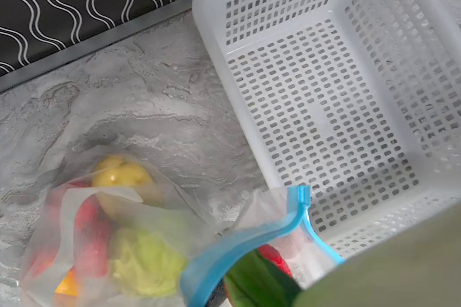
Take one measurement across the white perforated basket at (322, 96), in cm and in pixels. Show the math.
True size: about 26.7 cm
Edge pixels: (247, 141), (452, 19)
Apparent size = sqrt((452 - 247)^2 + (141 - 19)^2) = 239 px
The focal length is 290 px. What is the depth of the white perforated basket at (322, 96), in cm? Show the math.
Distance = focal length * true size / apparent size = 290 * 26.7 / 239 = 32.4 cm
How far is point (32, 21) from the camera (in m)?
0.393
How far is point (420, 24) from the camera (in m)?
0.346
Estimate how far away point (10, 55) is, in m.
0.423
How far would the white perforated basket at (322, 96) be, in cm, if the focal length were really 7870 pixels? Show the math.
Distance = focal length * true size / apparent size = 7870 * 26.7 / 239 = 879.2 cm
